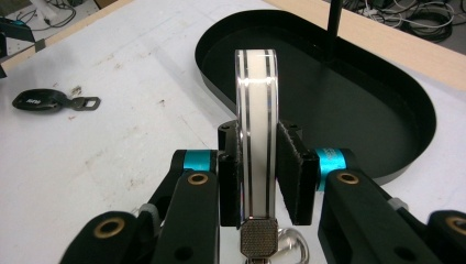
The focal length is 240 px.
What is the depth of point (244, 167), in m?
0.09
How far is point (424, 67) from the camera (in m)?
0.30
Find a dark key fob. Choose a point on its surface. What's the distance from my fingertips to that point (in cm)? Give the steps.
Where the fingertips would meet: pixel (251, 145), depth ~ 11.2 cm
Dark key fob: pixel (37, 99), depth ~ 36.0 cm
Forward = object depth - fingertip depth = 36.0 - 11.2 = 24.8 cm
Right of the fingertips ~ -30.5 cm
Down from the fingertips ~ -5.5 cm
Total distance = sqrt(forward**2 + right**2 + down**2) = sqrt(24.8**2 + (-30.5)**2 + (-5.5)**2) = 39.7 cm
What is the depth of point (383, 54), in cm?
32.6
